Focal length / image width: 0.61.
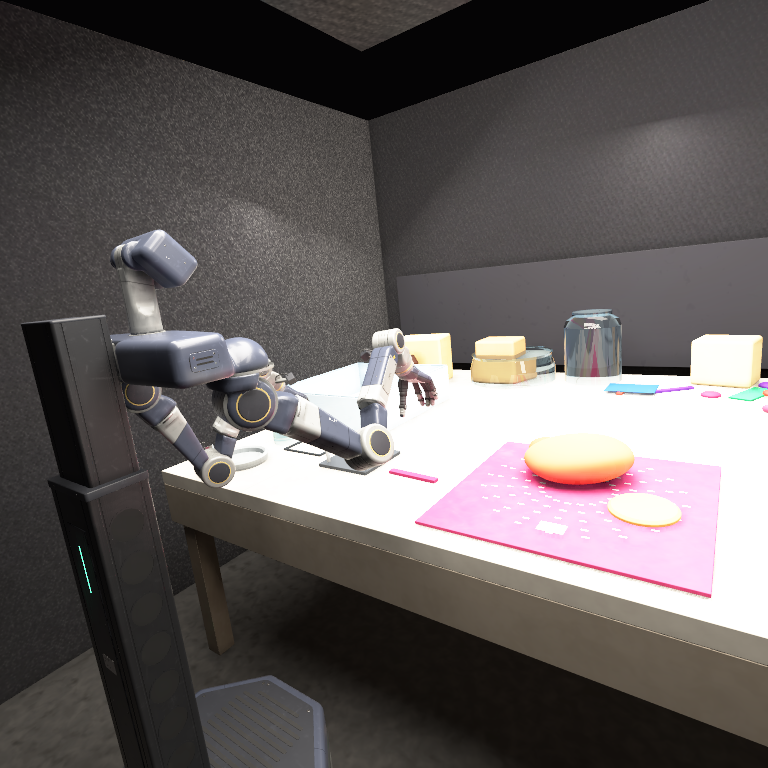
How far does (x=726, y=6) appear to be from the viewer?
83.09 inches

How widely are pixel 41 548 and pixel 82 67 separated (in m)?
1.840

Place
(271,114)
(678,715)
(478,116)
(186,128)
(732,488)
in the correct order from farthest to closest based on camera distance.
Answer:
(478,116) > (271,114) > (186,128) > (678,715) > (732,488)

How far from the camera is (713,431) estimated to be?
1569mm

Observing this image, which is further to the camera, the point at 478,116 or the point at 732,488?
the point at 478,116

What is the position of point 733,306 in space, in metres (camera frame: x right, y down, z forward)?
(1.656, -0.367, 2.277)

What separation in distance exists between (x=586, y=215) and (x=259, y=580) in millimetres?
2543

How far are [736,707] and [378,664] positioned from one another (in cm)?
121.3

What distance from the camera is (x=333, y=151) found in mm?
2998

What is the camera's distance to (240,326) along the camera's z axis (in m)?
2.490

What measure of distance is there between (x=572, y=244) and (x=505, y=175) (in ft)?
1.882

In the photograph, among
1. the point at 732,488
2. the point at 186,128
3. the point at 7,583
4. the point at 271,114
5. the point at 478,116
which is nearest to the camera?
the point at 732,488

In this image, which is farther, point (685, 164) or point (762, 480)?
point (685, 164)

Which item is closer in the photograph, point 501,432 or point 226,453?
point 226,453

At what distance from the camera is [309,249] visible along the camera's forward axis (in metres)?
2.867

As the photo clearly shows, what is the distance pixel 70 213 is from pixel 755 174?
2.921 metres

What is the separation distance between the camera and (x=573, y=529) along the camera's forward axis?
1063mm

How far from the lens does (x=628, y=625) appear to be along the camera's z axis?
2.815ft

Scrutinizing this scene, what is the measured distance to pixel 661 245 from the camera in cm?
245.5

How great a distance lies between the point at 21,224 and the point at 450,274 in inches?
86.78

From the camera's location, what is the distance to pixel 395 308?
3488 millimetres

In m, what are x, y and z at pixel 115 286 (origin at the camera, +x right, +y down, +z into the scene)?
(-1.106, -0.402, 1.981)

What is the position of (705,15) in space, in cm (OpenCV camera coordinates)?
(144.3, -165.4, 215.7)
